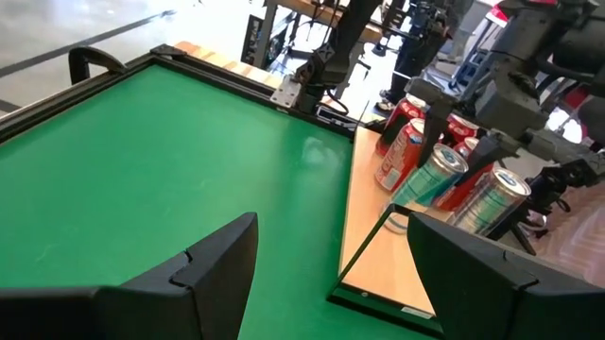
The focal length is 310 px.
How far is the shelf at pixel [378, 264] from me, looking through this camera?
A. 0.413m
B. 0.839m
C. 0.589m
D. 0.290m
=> A
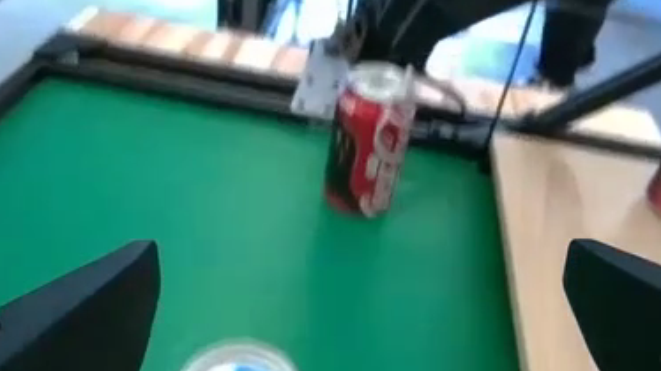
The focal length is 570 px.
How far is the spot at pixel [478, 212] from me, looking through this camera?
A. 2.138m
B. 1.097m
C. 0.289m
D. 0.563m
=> D
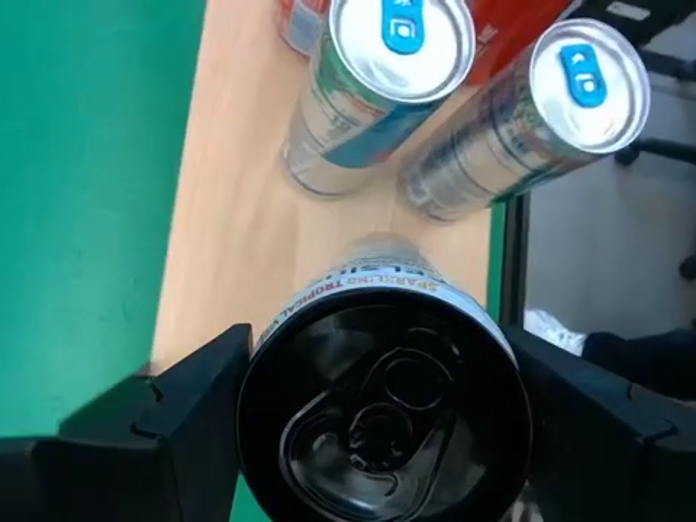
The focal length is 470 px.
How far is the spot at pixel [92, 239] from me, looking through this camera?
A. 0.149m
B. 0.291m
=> B
